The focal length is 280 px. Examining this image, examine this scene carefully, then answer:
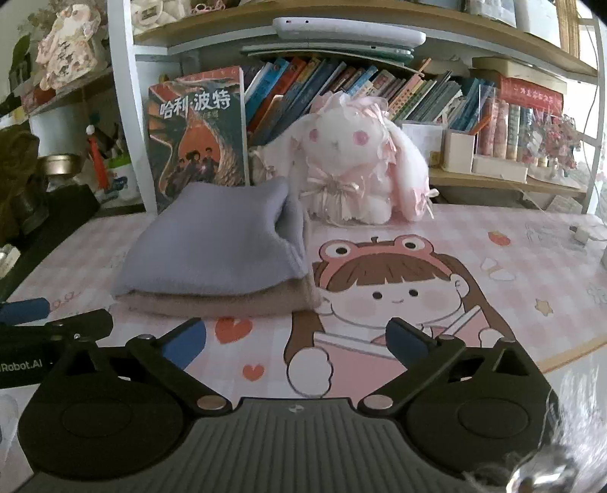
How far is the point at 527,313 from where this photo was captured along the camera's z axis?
0.210 meters

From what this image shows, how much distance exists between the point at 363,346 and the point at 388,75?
44.7 centimetres

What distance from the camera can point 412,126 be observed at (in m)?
0.419

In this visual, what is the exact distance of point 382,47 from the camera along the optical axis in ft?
1.079

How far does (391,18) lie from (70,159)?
735mm

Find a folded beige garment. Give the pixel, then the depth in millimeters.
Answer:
(224, 302), 237 millimeters

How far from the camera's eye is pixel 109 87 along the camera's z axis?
56.9 cm

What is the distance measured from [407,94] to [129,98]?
0.480m

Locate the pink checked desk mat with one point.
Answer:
(512,266)

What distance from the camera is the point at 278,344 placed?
22.4cm

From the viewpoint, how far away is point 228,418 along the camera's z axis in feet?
0.166

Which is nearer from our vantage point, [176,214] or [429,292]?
[429,292]

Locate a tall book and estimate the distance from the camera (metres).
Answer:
[197, 140], 0.395 metres

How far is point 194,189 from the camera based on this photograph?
1.239 ft

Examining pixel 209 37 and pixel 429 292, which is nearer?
pixel 429 292

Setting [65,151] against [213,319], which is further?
[65,151]

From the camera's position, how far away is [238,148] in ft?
1.300

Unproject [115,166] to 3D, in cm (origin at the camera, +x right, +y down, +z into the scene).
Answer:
(-38.4, -18.8, 50.6)

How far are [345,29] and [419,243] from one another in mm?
302

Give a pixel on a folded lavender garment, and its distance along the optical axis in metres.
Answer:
[220,247], 0.257 metres

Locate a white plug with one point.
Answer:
(581, 233)

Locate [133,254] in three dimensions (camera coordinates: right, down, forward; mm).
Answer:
(-158, 1, 249)
